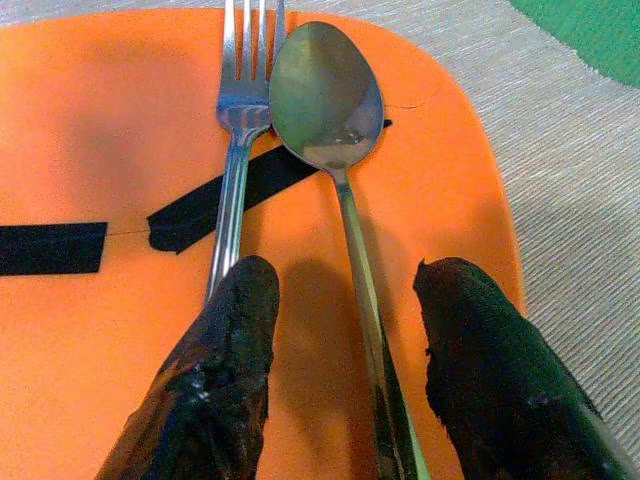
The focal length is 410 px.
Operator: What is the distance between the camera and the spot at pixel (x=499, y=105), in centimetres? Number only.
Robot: 17.5
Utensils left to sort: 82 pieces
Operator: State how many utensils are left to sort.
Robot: There are 82 pieces left to sort.
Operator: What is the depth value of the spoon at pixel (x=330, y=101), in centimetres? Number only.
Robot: 14.3
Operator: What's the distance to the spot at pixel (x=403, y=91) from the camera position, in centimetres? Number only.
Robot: 15.7
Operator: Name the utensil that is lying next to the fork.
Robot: the spoon
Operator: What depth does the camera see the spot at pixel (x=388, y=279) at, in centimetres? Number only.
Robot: 12.5
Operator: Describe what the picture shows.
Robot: A metal fork and a metal spoon lie side by side on an orange surface with strips of black tape, with two dark gripper fingers in the foreground.
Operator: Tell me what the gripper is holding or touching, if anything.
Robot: The gripper doesn't appear to be holding anything; its fingers are open on either side of the spoon's handle.
